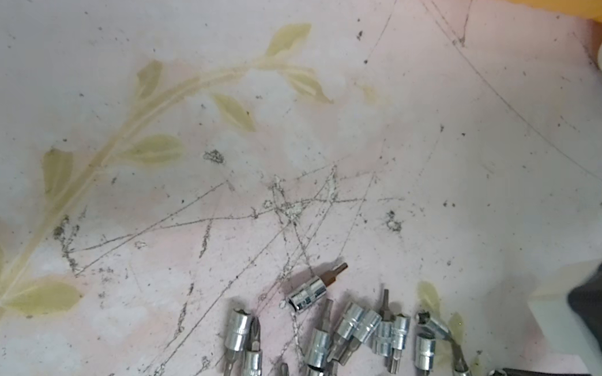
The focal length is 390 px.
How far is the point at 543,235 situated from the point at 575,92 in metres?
0.095

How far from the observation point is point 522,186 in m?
0.275

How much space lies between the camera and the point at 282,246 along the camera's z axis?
0.670 feet

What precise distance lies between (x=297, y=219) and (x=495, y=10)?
0.180m

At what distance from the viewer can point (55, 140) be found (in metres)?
0.161

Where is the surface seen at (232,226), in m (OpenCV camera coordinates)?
(-0.036, 0.019, 0.193)

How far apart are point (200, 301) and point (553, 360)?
25.6 centimetres

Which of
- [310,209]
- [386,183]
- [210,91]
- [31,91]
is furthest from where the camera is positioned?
[386,183]

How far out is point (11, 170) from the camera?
15.3cm

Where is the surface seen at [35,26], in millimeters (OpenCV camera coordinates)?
(-114, -64, 160)

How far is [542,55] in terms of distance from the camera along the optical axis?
28.4cm

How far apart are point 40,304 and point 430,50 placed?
243 millimetres

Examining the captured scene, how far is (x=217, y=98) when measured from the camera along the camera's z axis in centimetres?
19.2

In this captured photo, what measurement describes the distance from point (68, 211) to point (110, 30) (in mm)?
79

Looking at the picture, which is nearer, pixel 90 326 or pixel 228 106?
pixel 90 326

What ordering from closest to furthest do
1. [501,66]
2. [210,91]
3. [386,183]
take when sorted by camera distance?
[210,91]
[386,183]
[501,66]

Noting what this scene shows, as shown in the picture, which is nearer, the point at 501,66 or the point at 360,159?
the point at 360,159

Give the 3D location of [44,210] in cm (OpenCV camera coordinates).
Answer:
(-11.3, 0.9, 15.8)

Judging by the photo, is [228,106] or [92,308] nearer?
[92,308]

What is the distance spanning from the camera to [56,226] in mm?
160

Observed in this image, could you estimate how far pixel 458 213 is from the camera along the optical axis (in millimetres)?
253

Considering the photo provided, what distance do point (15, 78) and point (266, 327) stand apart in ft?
0.519

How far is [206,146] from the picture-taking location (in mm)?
189
